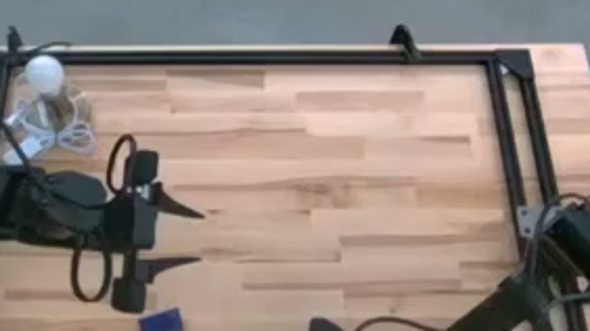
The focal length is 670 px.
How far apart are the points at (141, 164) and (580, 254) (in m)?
0.475
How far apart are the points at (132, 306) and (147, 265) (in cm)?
5.1
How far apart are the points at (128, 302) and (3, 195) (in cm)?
17.9
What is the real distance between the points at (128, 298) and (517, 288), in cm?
41.0
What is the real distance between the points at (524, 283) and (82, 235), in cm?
46.5
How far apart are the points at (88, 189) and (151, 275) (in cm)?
14.4
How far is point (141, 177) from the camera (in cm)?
77.0
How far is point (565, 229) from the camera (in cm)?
67.1
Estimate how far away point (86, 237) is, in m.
0.738
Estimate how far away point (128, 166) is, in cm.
80.0
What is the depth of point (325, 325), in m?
0.912
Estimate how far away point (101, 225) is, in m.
0.742
